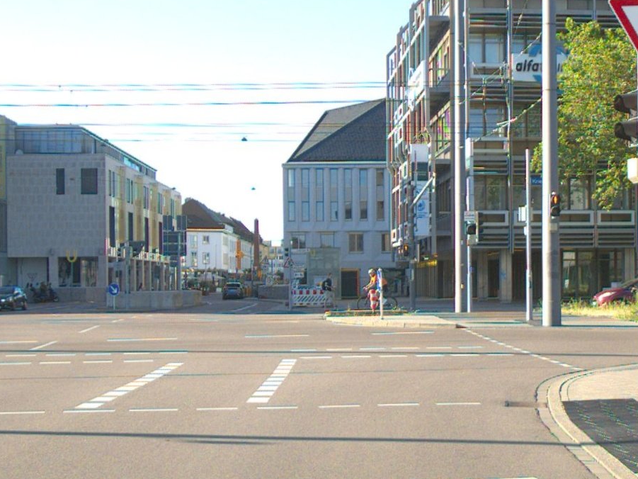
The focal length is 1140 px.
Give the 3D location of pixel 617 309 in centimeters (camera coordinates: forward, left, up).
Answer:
(3584, -952, -213)

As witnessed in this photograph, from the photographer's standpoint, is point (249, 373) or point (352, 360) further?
point (352, 360)

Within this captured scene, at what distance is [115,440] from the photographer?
34.3ft

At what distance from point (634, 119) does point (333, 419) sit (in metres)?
48.1

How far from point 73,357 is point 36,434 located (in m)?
10.4

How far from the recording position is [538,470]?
876 cm

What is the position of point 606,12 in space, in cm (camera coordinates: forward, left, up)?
(1110, -282, 213)

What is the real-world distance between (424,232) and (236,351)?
4529 centimetres

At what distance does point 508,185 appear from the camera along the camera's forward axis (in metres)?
66.5

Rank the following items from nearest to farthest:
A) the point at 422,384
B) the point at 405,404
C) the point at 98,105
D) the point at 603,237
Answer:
the point at 405,404 → the point at 422,384 → the point at 98,105 → the point at 603,237

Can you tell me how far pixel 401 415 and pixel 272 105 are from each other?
84.4ft

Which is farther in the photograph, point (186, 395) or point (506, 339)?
point (506, 339)

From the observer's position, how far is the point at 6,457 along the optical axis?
31.0 ft

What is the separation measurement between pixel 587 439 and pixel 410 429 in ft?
5.91

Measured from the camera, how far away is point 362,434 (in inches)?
422

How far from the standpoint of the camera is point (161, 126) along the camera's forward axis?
112 ft

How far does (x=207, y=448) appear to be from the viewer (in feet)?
32.6

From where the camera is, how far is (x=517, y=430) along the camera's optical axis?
11008 mm

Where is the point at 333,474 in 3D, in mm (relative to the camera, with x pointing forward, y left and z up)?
(8683, -112, -1704)

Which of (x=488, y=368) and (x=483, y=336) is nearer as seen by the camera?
(x=488, y=368)

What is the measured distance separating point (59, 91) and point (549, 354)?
61.6ft

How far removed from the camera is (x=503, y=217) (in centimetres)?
6627

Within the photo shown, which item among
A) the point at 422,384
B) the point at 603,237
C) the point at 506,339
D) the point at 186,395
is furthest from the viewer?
the point at 603,237
